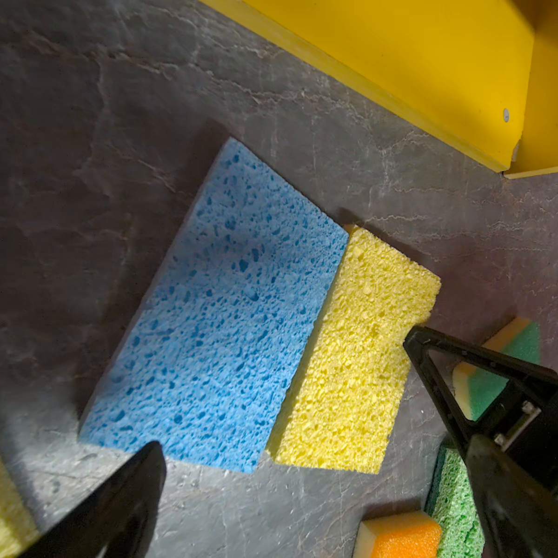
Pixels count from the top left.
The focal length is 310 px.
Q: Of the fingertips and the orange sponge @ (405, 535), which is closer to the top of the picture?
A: the fingertips
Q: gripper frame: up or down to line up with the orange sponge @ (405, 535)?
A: down
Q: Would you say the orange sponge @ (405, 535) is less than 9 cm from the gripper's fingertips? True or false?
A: false
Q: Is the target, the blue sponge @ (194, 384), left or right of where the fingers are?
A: left
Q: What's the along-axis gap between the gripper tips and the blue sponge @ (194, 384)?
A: about 0.034 m
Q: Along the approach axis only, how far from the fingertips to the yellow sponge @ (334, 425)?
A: about 0.055 m
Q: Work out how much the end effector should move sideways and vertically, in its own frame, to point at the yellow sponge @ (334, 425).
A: right by 0.009 m, then down by 0.056 m
